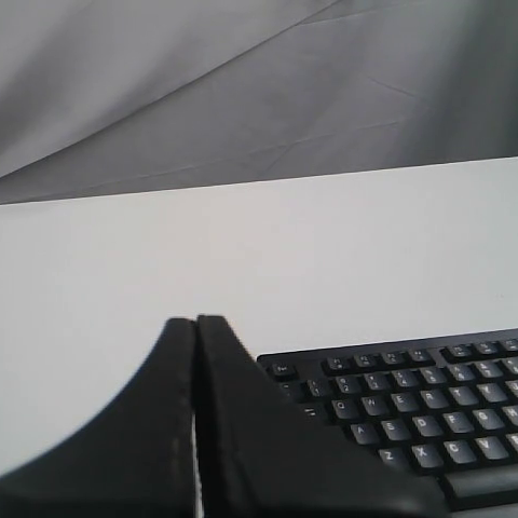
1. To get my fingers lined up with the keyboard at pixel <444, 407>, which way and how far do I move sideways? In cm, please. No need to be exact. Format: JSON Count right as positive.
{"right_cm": 15}
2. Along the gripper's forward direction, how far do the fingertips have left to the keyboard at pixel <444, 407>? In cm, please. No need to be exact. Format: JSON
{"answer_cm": 17}
